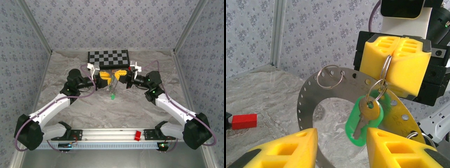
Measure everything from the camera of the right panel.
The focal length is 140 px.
For a two-finger grasp, how wide is the red block at (x=243, y=121) (centimeters)?
=> about 4.1 centimetres
Need the closer of the counter at (x=261, y=101) and the red block at (x=243, y=121) to the camera.
=> the red block
